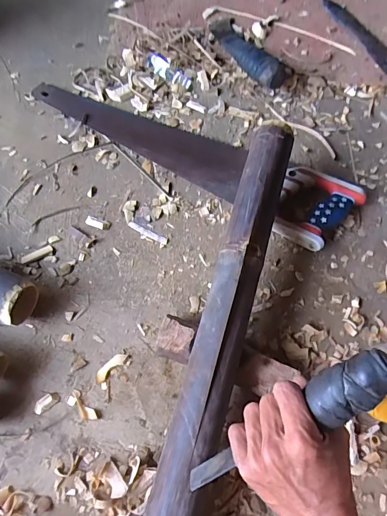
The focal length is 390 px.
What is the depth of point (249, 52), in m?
0.634
